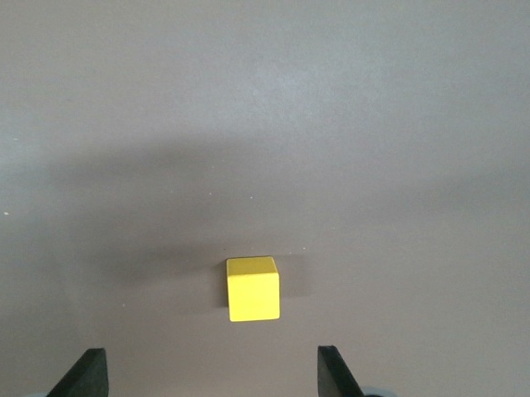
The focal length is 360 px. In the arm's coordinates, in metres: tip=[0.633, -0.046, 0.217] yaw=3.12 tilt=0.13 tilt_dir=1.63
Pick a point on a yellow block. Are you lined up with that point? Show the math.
Yellow block: at (253, 277)
Where the gripper would land: (221, 228)
Error right in the picture ≈ 0.032 m
Error up in the picture ≈ -0.039 m
Picture right, in the arm's axes = (cos(yaw), sin(yaw)) = (cos(3.12), sin(3.12)) = (-1.000, 0.022)
Picture up, in the arm's axes = (-sin(yaw), cos(yaw)) = (-0.022, -1.000)
Move = error right · picture right + error up · picture up = 0.032 · (-1.000, 0.022) + (-0.039) · (-0.022, -1.000) = (-0.031, 0.040) m
Goal = tip + move = (0.633, -0.046) + (-0.031, 0.040) = (0.602, -0.006) m
Length of the move = √((-0.031)² + 0.040²) = 0.051 m
Lined up (within 0.02 m)? 0.051 ≥ 0.02, so no
